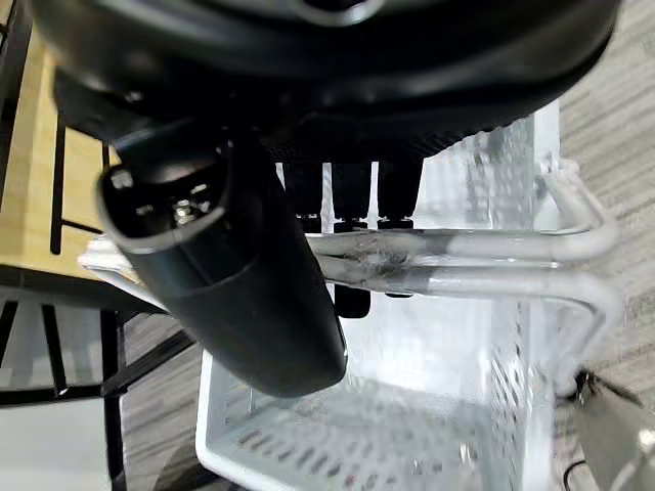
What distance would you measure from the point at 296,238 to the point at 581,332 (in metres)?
0.119

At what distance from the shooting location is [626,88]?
534 mm

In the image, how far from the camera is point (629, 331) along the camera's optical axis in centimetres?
47.3

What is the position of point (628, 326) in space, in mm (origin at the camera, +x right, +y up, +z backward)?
(470, -111, -476)

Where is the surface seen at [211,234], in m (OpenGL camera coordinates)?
(-0.019, 0.003, -0.051)

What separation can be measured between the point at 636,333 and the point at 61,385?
142.9cm

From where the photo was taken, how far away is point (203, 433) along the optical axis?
11.83 inches

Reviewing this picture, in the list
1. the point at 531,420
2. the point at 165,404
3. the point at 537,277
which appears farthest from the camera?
the point at 165,404

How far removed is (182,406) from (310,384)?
1.076 meters

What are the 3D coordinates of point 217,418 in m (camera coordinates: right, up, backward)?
(-0.108, -0.162, -0.306)

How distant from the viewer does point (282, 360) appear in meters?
0.080

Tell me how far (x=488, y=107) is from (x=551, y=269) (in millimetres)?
44

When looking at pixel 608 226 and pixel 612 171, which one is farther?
pixel 612 171

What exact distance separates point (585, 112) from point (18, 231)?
102.8cm

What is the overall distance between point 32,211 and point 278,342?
72.3 cm

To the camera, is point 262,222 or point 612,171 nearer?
point 262,222

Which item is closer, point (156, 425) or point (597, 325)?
point (597, 325)

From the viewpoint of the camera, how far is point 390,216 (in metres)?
0.128

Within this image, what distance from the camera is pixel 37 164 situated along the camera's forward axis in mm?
614

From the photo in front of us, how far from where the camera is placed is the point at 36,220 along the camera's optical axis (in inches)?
22.04

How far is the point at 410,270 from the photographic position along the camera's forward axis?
90 mm

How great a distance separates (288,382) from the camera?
89 mm

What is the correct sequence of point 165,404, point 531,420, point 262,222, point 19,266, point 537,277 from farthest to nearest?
point 165,404
point 19,266
point 531,420
point 537,277
point 262,222
